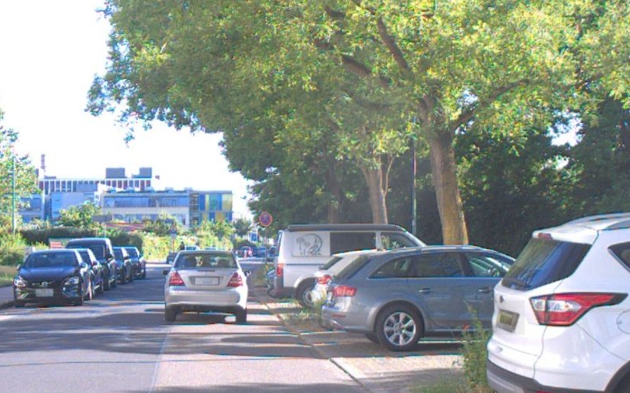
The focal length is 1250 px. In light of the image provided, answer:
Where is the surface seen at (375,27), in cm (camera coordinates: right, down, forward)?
(105, -287, 2259)

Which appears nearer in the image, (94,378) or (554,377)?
(554,377)

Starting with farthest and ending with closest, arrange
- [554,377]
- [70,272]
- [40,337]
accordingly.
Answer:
[70,272] > [40,337] > [554,377]

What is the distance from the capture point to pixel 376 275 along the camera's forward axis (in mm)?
18902

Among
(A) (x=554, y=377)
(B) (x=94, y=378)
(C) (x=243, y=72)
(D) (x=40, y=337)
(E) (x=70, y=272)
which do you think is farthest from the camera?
(E) (x=70, y=272)

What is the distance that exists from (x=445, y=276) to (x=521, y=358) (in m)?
9.89

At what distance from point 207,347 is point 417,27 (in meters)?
7.86

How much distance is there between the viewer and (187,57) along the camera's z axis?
26.9 metres

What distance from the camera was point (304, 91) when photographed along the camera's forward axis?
25.9 meters

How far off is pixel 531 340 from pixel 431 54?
1611cm

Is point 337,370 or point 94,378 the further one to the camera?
point 337,370

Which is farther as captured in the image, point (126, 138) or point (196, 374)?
point (126, 138)

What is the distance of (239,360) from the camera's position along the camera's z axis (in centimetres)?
1651

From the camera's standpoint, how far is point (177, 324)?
23615 mm

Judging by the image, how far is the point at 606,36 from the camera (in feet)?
78.2

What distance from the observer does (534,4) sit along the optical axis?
24706mm

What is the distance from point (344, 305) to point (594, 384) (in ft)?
33.6

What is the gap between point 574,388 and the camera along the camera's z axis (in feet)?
28.6

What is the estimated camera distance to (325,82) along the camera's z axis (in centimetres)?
2598

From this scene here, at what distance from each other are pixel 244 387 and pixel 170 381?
104 centimetres

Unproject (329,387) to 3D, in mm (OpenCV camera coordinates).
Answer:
(157, 1968, 13521)

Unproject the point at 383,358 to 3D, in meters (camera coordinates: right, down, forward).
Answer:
(0.93, 2.10, 17.12)

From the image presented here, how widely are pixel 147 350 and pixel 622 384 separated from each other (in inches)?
402
